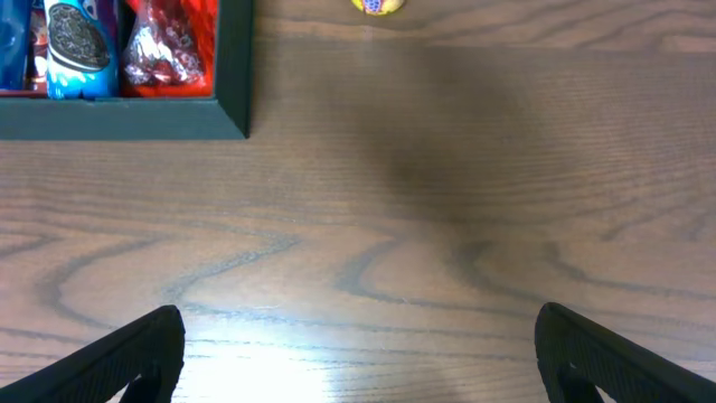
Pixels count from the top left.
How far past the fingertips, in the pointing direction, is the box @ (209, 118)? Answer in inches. 7.4 inches
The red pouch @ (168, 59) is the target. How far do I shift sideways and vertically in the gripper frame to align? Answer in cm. Left: 14.4 centimetres / up: 5.4 centimetres
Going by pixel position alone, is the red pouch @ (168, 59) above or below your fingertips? Above
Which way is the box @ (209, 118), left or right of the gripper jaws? Left
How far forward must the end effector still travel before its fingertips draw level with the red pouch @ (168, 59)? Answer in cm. 22.1 centimetres
